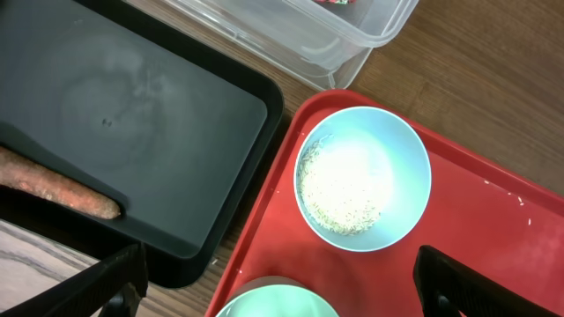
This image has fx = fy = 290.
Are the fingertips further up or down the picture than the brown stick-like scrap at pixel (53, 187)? down
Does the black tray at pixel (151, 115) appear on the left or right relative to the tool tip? left
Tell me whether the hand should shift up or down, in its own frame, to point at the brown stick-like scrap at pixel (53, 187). down
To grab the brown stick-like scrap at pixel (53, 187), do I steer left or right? left
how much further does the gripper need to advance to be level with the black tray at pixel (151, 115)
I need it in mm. 175 millimeters
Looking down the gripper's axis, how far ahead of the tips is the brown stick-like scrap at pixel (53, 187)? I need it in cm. 12.2 centimeters
